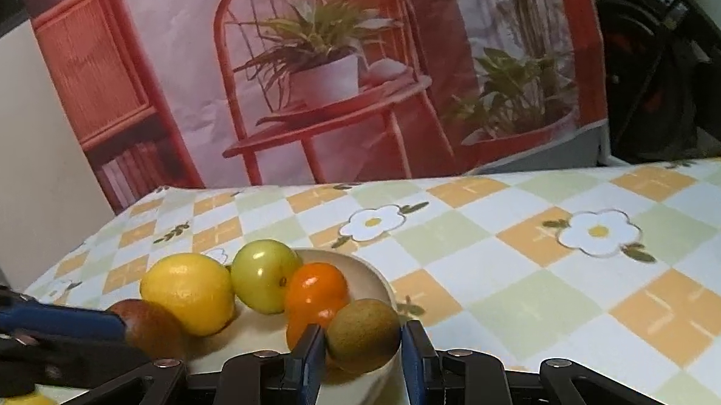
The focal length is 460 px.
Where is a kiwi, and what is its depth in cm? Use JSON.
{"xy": [365, 335], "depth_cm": 14.4}
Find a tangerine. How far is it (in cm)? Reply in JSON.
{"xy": [317, 291], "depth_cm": 25.5}
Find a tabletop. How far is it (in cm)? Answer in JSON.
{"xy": [658, 263], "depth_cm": 22.3}
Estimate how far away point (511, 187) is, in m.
0.358
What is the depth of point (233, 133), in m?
0.881
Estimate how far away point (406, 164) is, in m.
1.007
